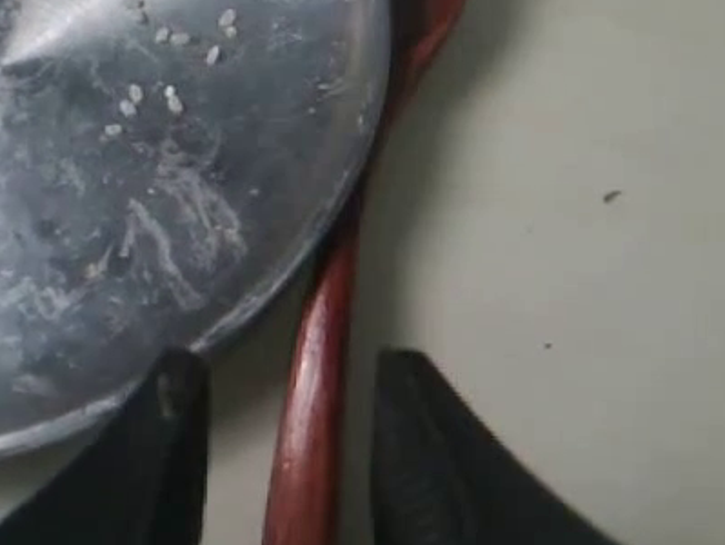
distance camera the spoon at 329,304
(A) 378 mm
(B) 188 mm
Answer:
(B)
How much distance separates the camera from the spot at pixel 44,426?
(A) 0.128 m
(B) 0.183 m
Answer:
(B)
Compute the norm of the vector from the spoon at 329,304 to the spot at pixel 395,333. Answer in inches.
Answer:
0.7 in.
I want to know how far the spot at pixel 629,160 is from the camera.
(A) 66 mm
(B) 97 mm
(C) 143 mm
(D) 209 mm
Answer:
(D)
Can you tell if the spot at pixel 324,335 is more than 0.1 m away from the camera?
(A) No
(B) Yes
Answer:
(B)
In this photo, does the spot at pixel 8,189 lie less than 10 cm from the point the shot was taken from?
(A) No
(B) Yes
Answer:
(A)
